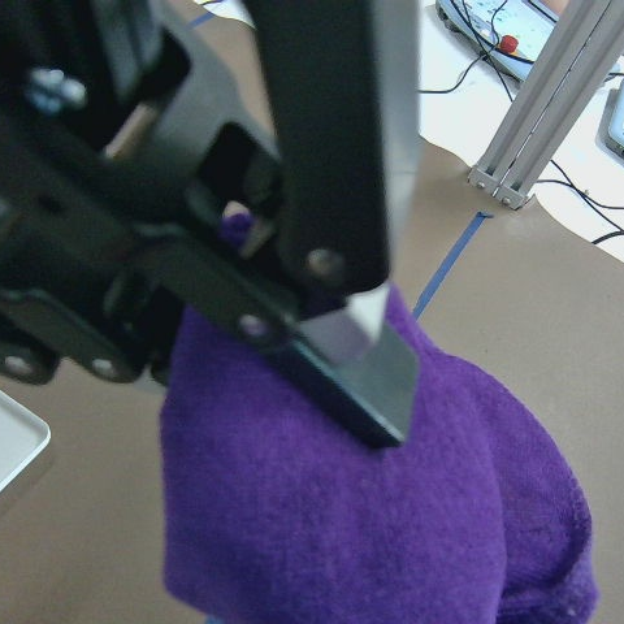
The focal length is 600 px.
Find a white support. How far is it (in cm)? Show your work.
Location: (586, 42)
Edges: (532, 72), (584, 106)
Size in pixels = √((584 - 532)² + (106 - 72)²) = 62 px
Real size ≈ 5.8 cm
Depth = focal length · real size / size in pixels = 600 · 5.8 / 62 = 56.1 cm
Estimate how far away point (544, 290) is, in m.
0.613
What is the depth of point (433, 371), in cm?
14.4
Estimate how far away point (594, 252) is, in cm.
66.8
